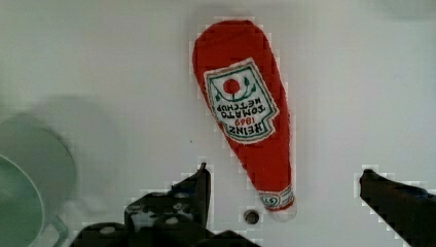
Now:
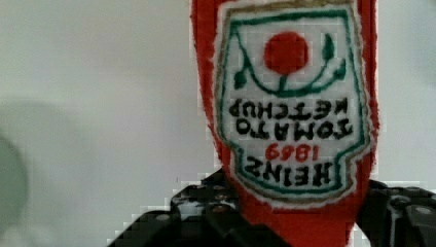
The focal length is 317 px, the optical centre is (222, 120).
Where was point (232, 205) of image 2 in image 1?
on the gripper
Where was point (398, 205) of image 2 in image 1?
on the gripper
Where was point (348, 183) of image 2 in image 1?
moved
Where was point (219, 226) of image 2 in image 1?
on the gripper
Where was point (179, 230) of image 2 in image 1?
on the gripper
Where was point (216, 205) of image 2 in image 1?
on the gripper
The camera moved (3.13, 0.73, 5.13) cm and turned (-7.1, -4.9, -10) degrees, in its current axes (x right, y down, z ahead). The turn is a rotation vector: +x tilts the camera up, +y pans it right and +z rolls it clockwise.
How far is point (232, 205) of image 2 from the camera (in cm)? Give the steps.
In image 1: it moves with the camera, so can't triangulate
Estimated depth ≈ 11.4 cm
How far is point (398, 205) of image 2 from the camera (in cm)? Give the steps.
In image 1: it moves with the camera, so can't triangulate
Estimated depth ≈ 11.7 cm
